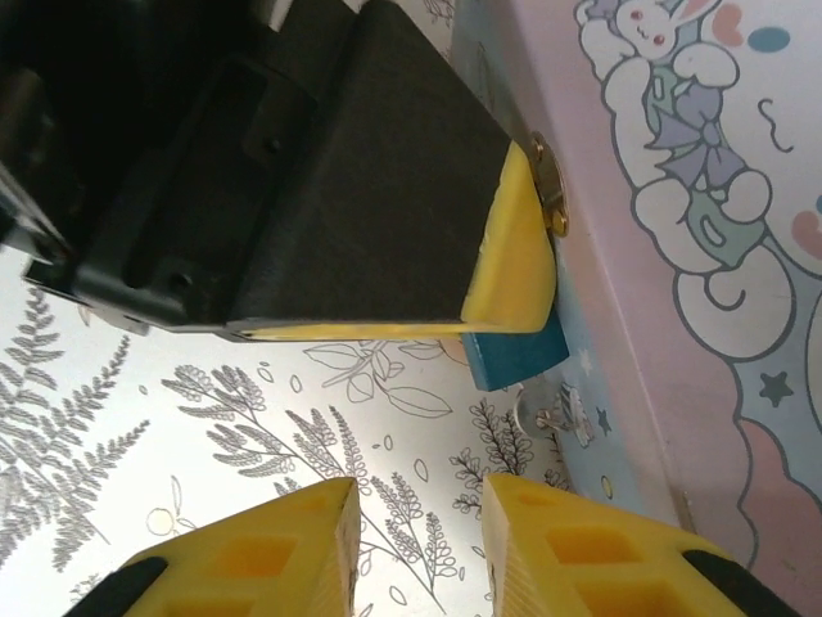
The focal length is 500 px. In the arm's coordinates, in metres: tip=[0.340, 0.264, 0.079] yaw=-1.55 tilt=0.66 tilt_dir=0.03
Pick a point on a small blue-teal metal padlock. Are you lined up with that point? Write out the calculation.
Small blue-teal metal padlock: pixel (516, 356)
Going straight down, the gripper lands at: (419, 467)
Error right in the image ≈ 0.023 m
Error up in the image ≈ 0.029 m
Image right, in the arm's axes = (cos(yaw), sin(yaw)) = (cos(-1.55), sin(-1.55)) = (0.021, -1.000)
Image up, in the arm's axes = (-sin(yaw), cos(yaw)) = (1.000, 0.021)
Move = error right × image right + error up × image up = 0.023 × (0.021, -1.000) + 0.029 × (1.000, 0.021) = (0.029, -0.022) m
New position = tip + move = (0.340, 0.264) + (0.029, -0.022) = (0.369, 0.242) m
Length of the move = √(0.029² + (-0.022)²) = 0.036 m
Lined up (within 0.02 m)? 0.036 ≥ 0.02, so no
